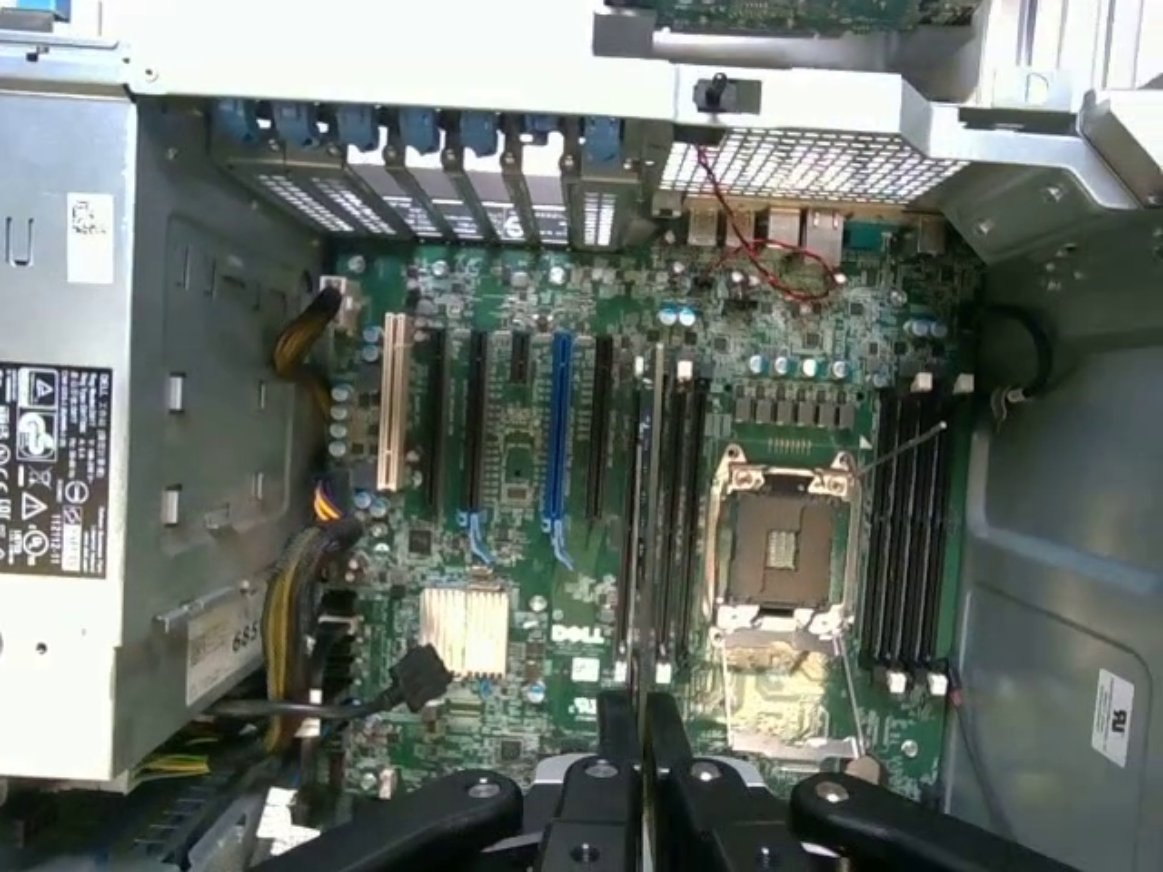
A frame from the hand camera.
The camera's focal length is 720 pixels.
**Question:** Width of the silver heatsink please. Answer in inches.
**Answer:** approx. 1.7 inches

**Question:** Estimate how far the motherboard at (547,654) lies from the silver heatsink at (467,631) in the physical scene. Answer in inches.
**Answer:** approx. 1.7 inches

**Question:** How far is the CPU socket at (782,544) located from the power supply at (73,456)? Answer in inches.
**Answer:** approx. 11.8 inches

